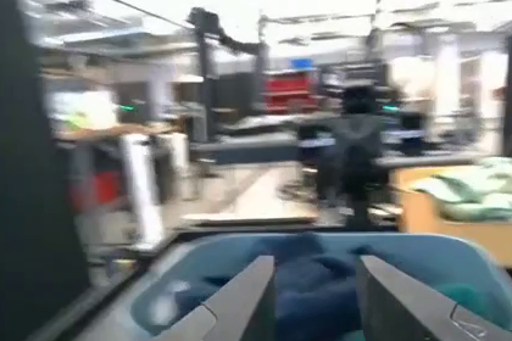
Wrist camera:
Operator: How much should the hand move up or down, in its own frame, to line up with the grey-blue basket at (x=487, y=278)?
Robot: down: 10.6 centimeters
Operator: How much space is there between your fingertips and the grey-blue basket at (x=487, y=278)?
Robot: 25.3 centimeters
